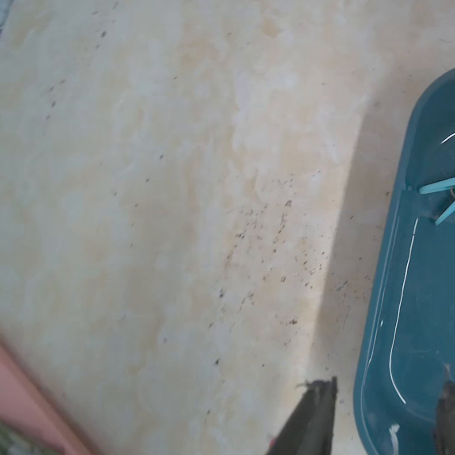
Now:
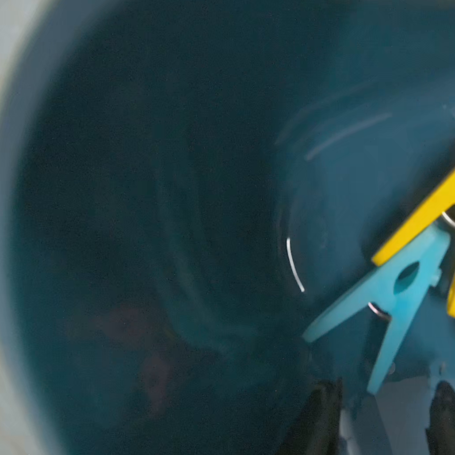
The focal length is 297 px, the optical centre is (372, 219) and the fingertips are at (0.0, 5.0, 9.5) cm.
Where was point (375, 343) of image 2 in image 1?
[446, 206]
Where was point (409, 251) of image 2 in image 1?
out of view
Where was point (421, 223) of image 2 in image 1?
out of view
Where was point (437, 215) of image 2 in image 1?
out of view
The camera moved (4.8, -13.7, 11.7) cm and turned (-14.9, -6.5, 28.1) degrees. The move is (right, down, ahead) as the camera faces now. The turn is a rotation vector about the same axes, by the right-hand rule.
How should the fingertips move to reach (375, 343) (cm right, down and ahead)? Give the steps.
Match in image 1: (446, 206)
Lens distortion: small
Without the rotation = (446, 206) rotated by (14.9, 6.5, -28.1) degrees = (451, 81)
Parallax in y = 81 − 343 = -262 px
Pixels from centre = 81 − 219 = -138 px
Depth = (focal length × move down − pixels from centre × move ahead) ÷ parallax = (297 × (-13.7) − (-138) × 11.7) ÷ (-262) = (-4068.9 − (-1614.6)) ÷ (-262) = -2454.3 ÷ (-262) = 9.4 cm
Right of the camera ≈ 0.1 cm
Down from the camera ≈ 3.7 cm
Offset = (right, down, depth) − fingertips = (0.1, 3.7, 9.4) − (0.0, 5.0, 9.5) = (0.1, -1.3, -0.1) cm
Between the fingers? maybe
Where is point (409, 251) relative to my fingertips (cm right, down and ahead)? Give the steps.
Match in image 1: out of view, so can't triangulate
Depth by eye ≈ 8.4 cm
Right of the camera = (x − centre x) × depth ÷ focal length = (409 − 372) × 8.4 ÷ 297 = 1.0 cm
Down from the camera = (y − centre y) × depth ÷ focal length = (251 − 219) × 8.4 ÷ 297 = 0.9 cm
Offset = (right, down, depth) − fingertips = (1.0, 0.9, 8.4) − (0.0, 5.0, 9.5) = (1.0, -4.1, -1.1) cm
Between the fingers? no
